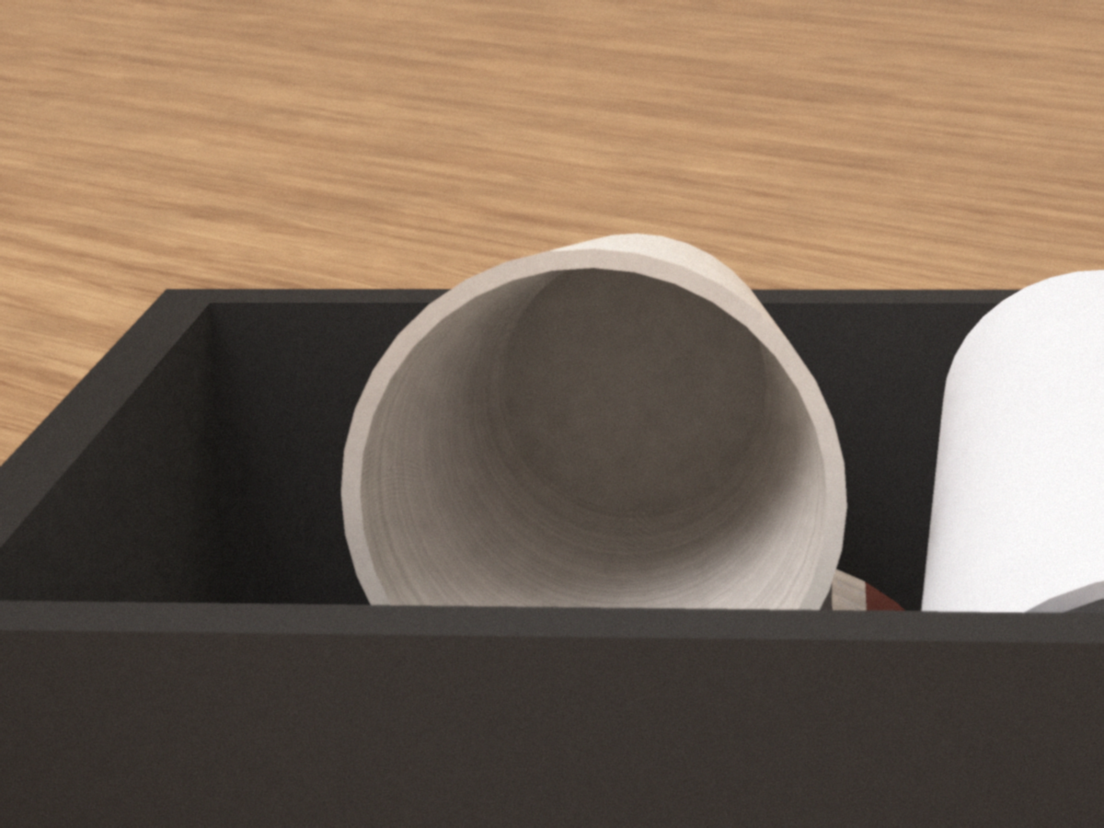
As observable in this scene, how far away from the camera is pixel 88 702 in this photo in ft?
1.285

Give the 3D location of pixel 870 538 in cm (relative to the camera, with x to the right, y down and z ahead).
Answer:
(6.5, 2.5, 57.2)

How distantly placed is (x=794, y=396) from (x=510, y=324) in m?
0.076

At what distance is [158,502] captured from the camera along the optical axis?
527mm

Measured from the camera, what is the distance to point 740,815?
388 mm

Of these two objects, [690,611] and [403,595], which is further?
[403,595]

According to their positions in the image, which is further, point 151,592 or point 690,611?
point 151,592

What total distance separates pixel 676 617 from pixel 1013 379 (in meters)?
0.104

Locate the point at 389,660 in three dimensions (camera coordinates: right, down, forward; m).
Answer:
(-0.022, 0.034, 0.386)

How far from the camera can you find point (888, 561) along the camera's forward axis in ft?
1.881

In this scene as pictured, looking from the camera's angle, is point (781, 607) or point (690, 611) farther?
point (781, 607)

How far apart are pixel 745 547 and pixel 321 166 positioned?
86.8cm

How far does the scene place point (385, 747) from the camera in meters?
0.390

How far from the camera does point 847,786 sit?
1.263ft

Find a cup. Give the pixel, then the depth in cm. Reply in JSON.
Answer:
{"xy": [595, 443], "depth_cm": 53.0}

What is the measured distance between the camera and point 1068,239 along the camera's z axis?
114.7cm

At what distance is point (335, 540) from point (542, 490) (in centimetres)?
7.3

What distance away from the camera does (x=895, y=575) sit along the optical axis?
1.883 ft
